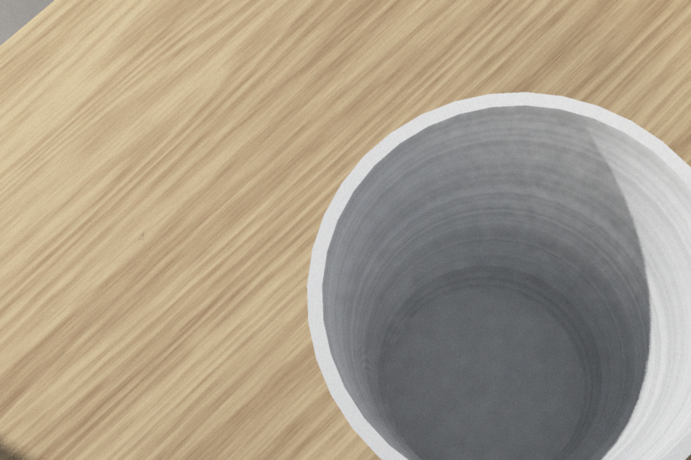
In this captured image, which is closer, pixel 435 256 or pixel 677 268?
pixel 677 268

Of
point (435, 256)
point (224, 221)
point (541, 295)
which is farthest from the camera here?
point (224, 221)

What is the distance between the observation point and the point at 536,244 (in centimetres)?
30.7

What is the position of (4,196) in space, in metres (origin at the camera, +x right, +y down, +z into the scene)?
(-0.102, -0.010, 0.357)

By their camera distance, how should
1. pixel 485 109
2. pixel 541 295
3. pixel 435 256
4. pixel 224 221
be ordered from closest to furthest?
pixel 485 109, pixel 435 256, pixel 541 295, pixel 224 221

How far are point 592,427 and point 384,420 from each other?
56 millimetres

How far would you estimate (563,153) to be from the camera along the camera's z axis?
263 millimetres

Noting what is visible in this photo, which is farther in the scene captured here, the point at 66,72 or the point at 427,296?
the point at 66,72

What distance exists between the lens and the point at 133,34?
37.2 centimetres

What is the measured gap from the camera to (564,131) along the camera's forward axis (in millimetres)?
255

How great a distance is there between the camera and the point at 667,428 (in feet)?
0.80

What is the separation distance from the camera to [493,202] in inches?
11.38

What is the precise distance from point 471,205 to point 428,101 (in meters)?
0.08

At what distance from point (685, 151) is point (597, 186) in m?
0.10

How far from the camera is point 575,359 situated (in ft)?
1.09

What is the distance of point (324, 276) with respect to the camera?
24.0cm

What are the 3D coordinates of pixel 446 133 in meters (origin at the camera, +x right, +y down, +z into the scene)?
(0.022, -0.021, 0.253)

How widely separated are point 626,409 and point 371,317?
0.07 m

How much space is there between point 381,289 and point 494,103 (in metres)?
0.07

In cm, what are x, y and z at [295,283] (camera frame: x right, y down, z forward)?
(-1.5, 1.6, 34.6)

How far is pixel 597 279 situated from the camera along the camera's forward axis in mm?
300

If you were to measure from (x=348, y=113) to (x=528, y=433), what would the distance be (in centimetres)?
11.0

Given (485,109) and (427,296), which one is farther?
(427,296)
